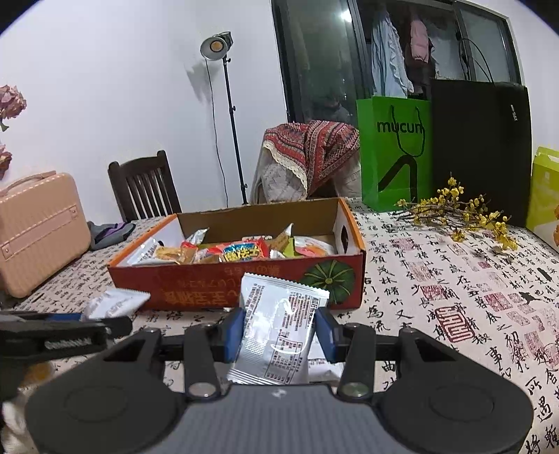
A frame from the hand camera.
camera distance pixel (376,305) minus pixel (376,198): -279 millimetres
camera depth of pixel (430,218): 495 millimetres
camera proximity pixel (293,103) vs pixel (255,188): pixel (255,188)
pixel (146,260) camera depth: 296 millimetres
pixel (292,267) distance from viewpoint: 262 millimetres
